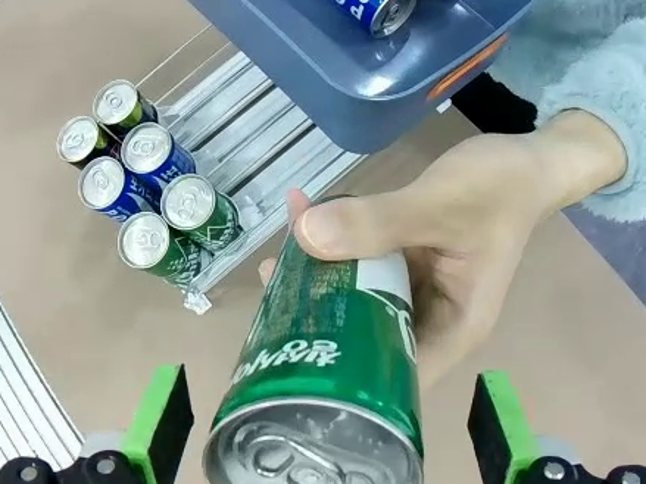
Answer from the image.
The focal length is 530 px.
Query: Distance of the green can at (324, 353) from the lens in inches? Tell me briefly.
Result: The green can at (324, 353) lies at roughly 5.8 in from the camera.
Query: Looking at this photo, is point (626, 119) farther from the camera than point (30, 406)? (Y/N)
Result: N
Query: How far is point (159, 5) from point (626, 81) in inches? Tell me briefly.
Result: Point (159, 5) and point (626, 81) are 25.0 in apart.
Query: Tell me: point (159, 5) or point (446, 134), which is nearer the camera? Tell me briefly.
Result: Of point (159, 5) and point (446, 134), the camera is closer to point (446, 134).
